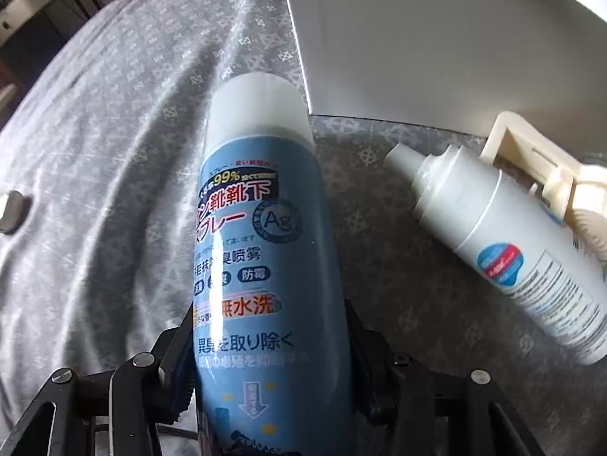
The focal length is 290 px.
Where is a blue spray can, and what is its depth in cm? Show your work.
Pixel: (267, 247)
Edge pixels: (193, 300), (342, 290)
Size in pixels = √((342 − 193)² + (300 − 290)²) = 149 px
Actual size ≈ 4.9 cm
Depth = focal length × actual size / size in pixels = 290 × 4.9 / 149 = 9.5 cm
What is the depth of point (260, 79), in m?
0.126
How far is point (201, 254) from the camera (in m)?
0.097
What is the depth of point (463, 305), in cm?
12.7
